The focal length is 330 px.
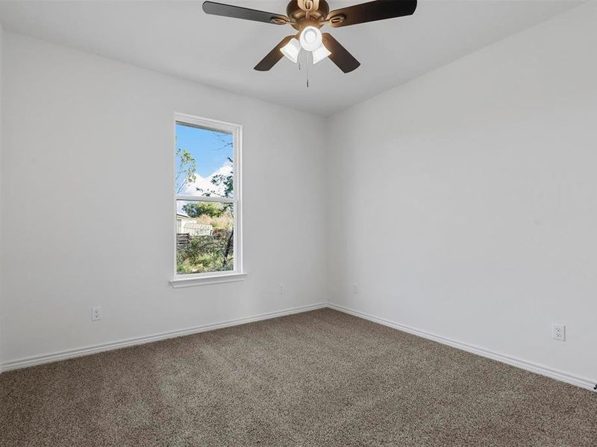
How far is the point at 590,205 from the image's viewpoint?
230 centimetres

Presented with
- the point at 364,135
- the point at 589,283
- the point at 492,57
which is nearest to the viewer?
the point at 589,283

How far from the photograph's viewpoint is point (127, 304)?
300cm

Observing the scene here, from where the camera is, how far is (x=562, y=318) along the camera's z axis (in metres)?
2.43

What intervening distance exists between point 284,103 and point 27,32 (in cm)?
247

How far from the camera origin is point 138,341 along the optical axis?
3037 millimetres

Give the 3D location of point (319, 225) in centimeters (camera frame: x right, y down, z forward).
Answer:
(28, 2, 449)

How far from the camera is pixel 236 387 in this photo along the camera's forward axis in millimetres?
2252

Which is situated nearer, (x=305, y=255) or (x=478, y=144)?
(x=478, y=144)

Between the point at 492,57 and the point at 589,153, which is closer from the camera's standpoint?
the point at 589,153

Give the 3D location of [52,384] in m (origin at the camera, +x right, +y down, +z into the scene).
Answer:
(-1.70, 1.12, 2.24)

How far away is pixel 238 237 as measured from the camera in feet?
12.4

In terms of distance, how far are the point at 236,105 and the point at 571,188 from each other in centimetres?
313

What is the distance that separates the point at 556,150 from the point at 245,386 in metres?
2.77

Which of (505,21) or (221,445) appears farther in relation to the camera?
(505,21)

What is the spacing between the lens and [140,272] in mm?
3076

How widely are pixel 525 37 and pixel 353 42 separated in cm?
129

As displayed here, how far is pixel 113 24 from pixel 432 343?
3779 mm

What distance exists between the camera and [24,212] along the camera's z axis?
8.31 ft

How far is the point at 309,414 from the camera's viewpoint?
193cm

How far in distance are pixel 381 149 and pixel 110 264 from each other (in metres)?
3.01

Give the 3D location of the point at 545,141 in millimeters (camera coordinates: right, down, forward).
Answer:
(1821, -603, 2509)

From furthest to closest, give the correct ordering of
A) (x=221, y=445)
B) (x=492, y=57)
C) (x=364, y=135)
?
1. (x=364, y=135)
2. (x=492, y=57)
3. (x=221, y=445)
